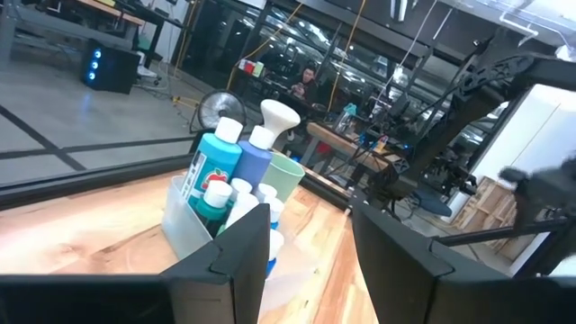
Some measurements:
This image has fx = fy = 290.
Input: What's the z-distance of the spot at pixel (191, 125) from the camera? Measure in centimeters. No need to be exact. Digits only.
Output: 352
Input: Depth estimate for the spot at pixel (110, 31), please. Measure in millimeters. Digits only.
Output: 3336
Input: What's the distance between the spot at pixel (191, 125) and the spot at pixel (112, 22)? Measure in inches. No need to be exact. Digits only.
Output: 57
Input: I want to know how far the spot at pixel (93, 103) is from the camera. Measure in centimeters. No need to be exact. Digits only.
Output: 281
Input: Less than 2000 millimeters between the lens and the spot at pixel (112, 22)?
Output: no
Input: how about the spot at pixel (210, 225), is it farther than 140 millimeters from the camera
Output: yes
